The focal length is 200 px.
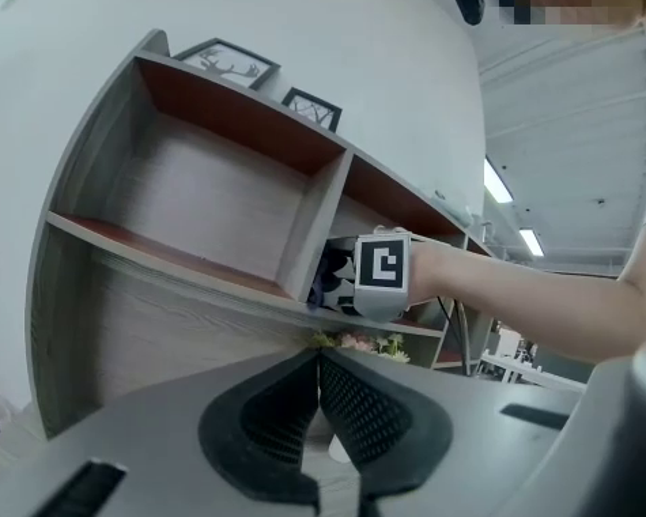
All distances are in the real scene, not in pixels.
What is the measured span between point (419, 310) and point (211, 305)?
0.411 meters

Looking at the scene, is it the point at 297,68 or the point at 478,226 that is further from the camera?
the point at 478,226

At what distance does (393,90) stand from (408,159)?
8.29 inches

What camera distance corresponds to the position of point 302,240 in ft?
0.928

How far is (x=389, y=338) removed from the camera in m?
0.358

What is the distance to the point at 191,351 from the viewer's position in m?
0.297

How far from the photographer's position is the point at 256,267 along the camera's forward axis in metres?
0.336

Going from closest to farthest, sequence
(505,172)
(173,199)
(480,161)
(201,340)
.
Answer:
(173,199) < (201,340) < (480,161) < (505,172)

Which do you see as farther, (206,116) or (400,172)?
(400,172)

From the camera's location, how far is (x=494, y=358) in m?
1.652

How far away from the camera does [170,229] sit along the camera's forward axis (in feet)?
0.907

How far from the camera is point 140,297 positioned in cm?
25.9

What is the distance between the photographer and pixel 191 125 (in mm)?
268

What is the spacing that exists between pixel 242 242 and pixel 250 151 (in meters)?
0.158

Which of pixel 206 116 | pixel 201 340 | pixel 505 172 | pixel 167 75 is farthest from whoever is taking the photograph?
pixel 505 172

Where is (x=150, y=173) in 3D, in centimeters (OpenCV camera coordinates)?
(-27.6, -13.1, 25.2)

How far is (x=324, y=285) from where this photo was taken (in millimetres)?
242

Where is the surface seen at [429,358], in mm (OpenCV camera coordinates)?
(208, 200, 362)

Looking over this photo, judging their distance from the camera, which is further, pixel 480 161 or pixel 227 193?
pixel 480 161

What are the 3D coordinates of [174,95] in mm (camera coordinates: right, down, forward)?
(-207, -223, 197)

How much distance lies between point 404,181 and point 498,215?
3.748m

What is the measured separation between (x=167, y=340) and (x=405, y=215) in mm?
494

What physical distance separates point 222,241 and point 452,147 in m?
0.722
